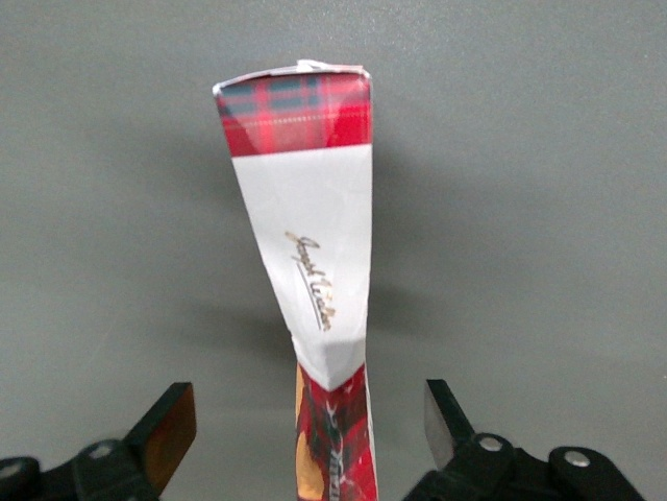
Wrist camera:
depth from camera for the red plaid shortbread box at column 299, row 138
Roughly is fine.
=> Roughly 11 centimetres.
